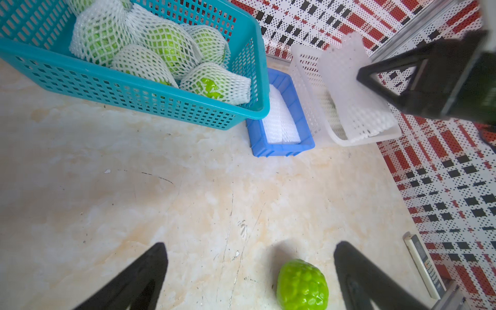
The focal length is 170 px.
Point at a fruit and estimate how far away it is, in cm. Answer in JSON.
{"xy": [302, 286], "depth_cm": 24.2}
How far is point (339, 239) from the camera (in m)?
0.387
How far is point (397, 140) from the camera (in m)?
0.652
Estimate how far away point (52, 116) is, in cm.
23.8
